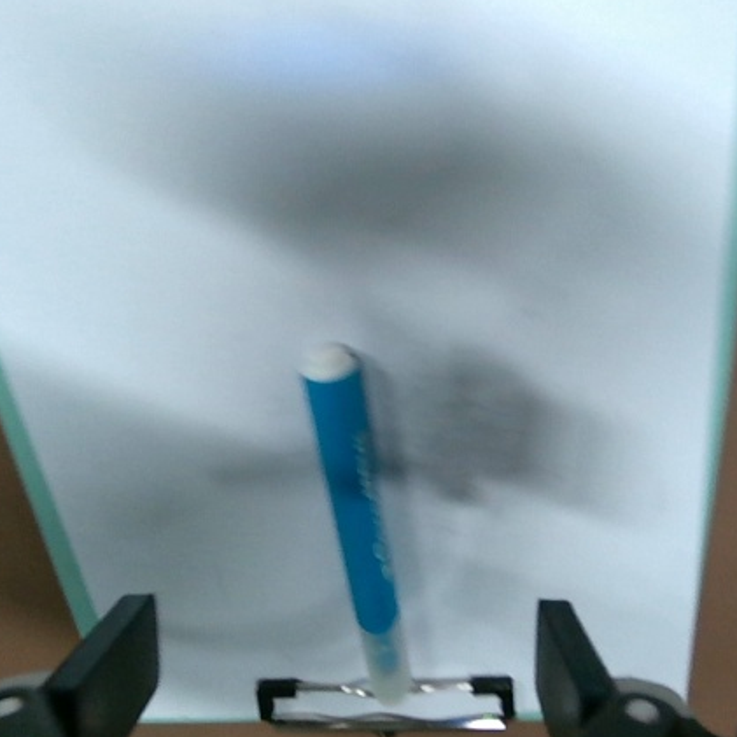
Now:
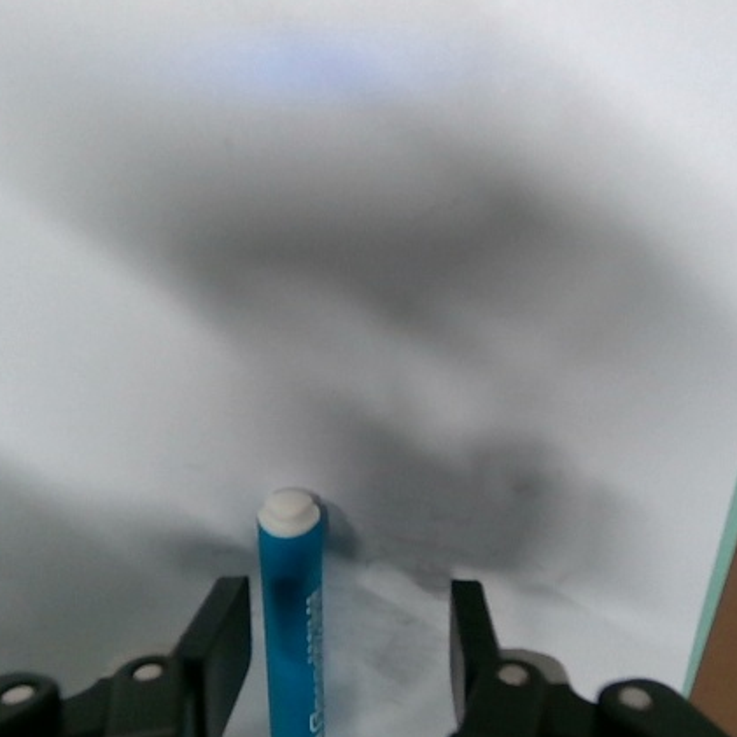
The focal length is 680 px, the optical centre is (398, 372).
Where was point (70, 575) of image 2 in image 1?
[166, 483]
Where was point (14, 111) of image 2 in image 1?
[48, 64]
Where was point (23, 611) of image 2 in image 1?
[132, 523]
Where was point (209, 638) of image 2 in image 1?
on the gripper
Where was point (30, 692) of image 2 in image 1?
on the gripper
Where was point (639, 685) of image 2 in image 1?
on the gripper
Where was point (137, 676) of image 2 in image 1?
on the gripper
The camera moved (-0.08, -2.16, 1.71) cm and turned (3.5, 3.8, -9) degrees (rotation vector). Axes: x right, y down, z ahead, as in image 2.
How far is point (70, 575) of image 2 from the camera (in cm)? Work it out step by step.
Match in image 1: (166, 483)
Lens distortion: small
With the camera's turn undone = (166, 483) rotated by (-3.5, -3.8, 9) degrees = (93, 487)
Parallax in y = 487 - 575 = -88 px
Pixels from centre = 487 - 372 = 115 px
Depth = (focal length * move down - pixels from centre * move ahead) / parallax = (680 * (-2.16) - 115 * 1.71) / (-88) = (-1468.8 - 196.65) / (-88) = -1665.45 / (-88) = 18.9 cm
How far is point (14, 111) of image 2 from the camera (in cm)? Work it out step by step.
Match in image 1: (48, 64)
Lens distortion: small
With the camera's turn undone = (48, 64) rotated by (-3.5, -3.8, 9) degrees = (50, 49)
Parallax in y = 49 - 111 = -62 px
Pixels from centre = 49 - 372 = -323 px
Depth = (focal length * move down - pixels from centre * move ahead) / parallax = (680 * (-2.16) - (-323) * 1.71) / (-62) = (-1468.8 - (-552.33)) / (-62) = -916.47 / (-62) = 14.8 cm
